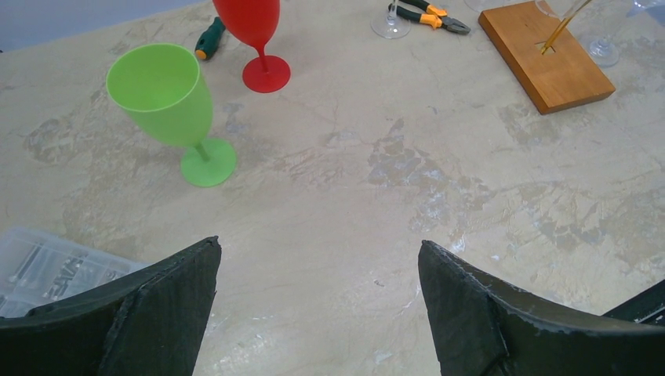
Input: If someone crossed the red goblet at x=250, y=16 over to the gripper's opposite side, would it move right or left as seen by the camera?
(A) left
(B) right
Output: B
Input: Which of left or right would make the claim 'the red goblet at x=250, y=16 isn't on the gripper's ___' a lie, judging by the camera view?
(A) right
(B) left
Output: B
